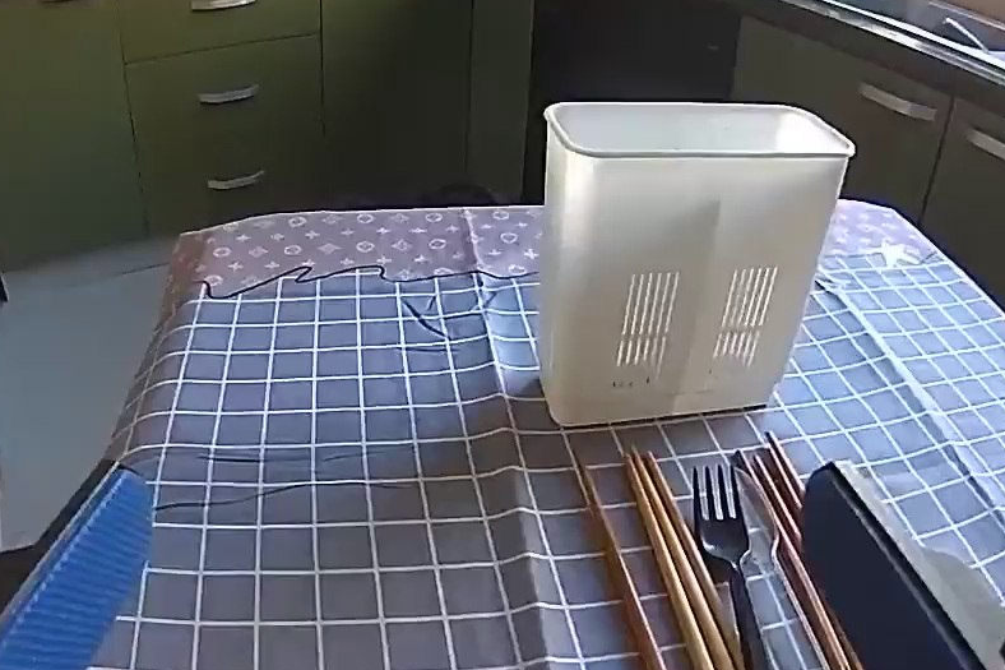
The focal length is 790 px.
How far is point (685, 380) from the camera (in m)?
0.409
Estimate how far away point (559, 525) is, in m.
0.363
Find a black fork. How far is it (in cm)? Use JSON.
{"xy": [716, 502], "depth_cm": 37.4}
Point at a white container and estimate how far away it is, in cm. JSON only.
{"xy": [686, 220], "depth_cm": 35.3}
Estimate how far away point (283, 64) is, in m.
1.779
